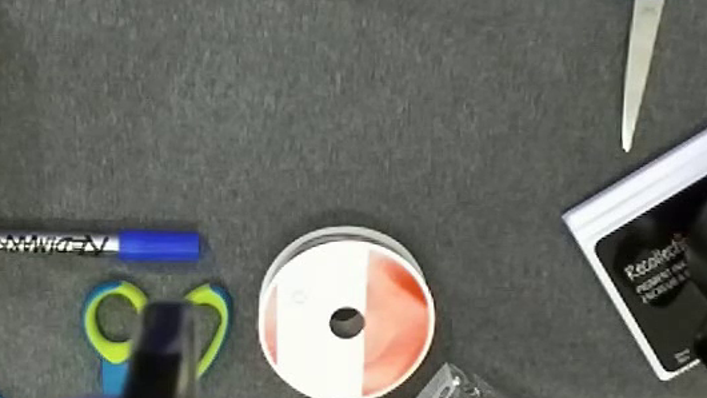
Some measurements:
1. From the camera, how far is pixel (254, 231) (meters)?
Approximately 0.565m.
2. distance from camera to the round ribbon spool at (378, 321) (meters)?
Approximately 0.562m.
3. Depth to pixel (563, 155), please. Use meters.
Approximately 0.566m.
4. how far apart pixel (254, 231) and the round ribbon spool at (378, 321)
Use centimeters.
Approximately 8.8cm.
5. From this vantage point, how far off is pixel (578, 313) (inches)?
Approximately 23.5in.
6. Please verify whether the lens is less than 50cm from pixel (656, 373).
No.
